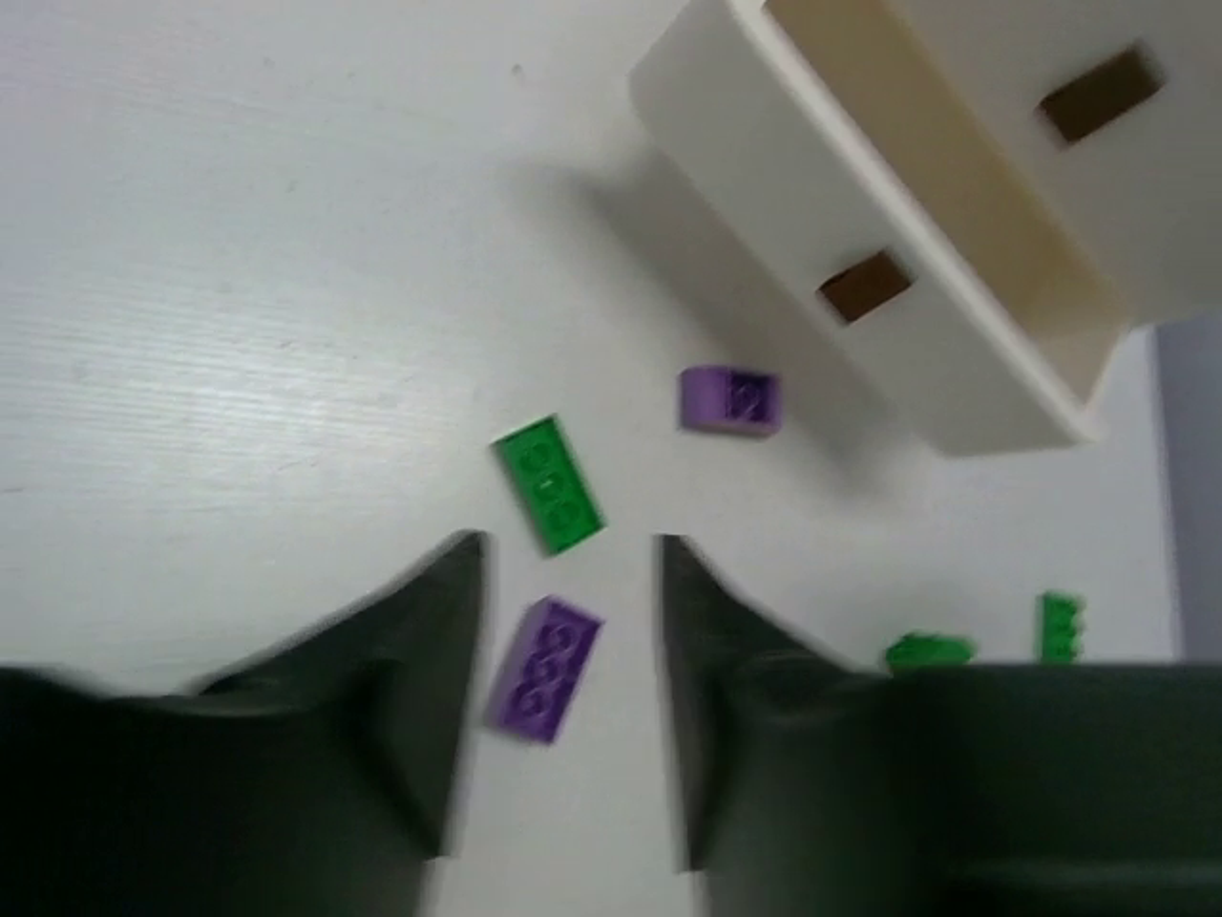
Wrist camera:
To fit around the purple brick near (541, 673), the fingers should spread 3.5cm.
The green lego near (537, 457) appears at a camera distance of 37.4cm.
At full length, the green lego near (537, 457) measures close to 6.3cm.
